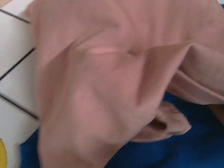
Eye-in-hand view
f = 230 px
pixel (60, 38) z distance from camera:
0.207 meters
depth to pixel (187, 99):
0.165 meters
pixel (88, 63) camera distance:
0.144 meters
